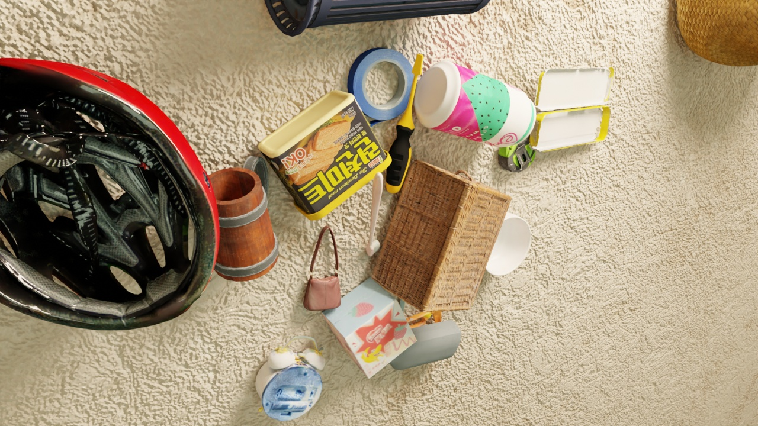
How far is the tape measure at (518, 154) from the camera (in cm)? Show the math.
Edge pixels: (498, 164), (534, 150)
Actual size parallel to the image plane ≈ 6.1 cm
Size in the image = √((534 - 498)² + (164 - 150)²) = 39 px
Focal length ≈ 540 px
Distance from the camera = focal length × actual size / size in the image = 540 × 6.1 / 39 = 84.5 cm
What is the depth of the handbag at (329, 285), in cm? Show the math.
Edge pixels: (323, 226), (323, 311)
Actual size parallel to the image plane ≈ 11.7 cm
Size in the image = 311 - 226 = 85 px
Distance from the camera = focal length × actual size / size in the image = 540 × 11.7 / 85 = 74.3 cm
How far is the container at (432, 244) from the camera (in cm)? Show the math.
Edge pixels: (463, 171), (414, 307)
Actual size parallel to the image plane ≈ 20.6 cm
Size in the image = √((463 - 414)² + (307 - 171)²) = 145 px
Distance from the camera = focal length × actual size / size in the image = 540 × 20.6 / 145 = 76.7 cm
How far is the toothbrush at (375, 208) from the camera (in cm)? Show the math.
Edge pixels: (380, 172), (372, 256)
Actual size parallel to the image plane ≈ 11.2 cm
Size in the image = √((380 - 372)² + (256 - 172)²) = 84 px
Distance from the camera = focal length × actual size / size in the image = 540 × 11.2 / 84 = 72.0 cm
